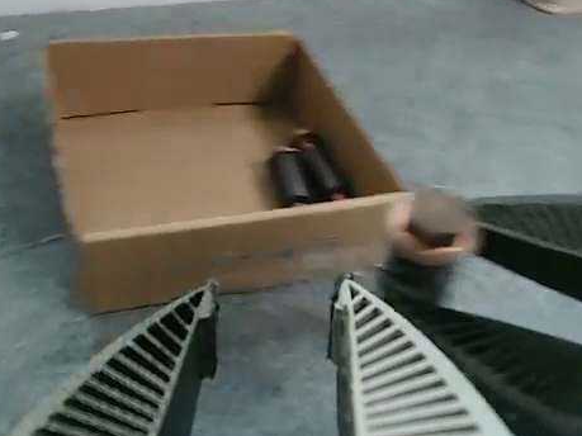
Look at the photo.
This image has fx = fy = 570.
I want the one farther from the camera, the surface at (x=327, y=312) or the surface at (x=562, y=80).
The surface at (x=562, y=80)
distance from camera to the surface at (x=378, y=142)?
Roughly 38.2 cm
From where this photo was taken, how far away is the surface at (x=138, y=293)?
Roughly 24.6 cm
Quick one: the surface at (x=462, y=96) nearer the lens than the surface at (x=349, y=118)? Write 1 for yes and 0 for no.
0
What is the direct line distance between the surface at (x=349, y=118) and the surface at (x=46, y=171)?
Roughly 17.2 cm
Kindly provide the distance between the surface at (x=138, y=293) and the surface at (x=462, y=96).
Roughly 29.9 cm
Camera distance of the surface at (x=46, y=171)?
Roughly 31.7 cm
